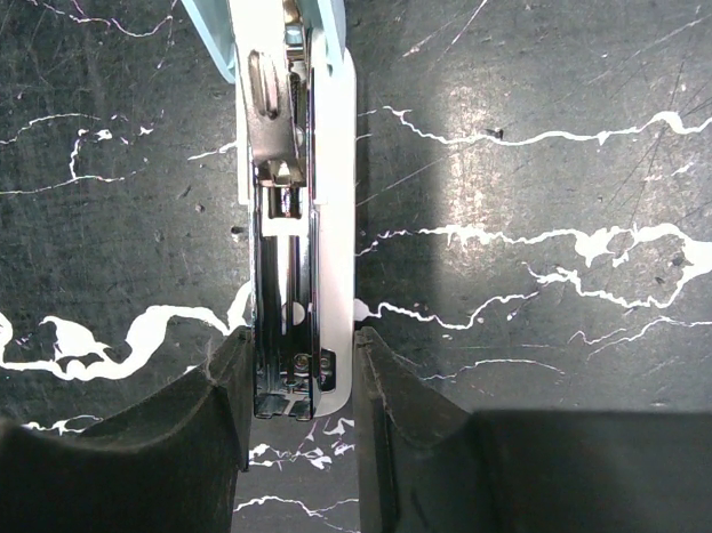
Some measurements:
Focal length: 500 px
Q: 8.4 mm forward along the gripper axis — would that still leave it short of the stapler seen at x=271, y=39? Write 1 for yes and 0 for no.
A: 1
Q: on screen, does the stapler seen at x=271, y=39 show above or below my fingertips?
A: above
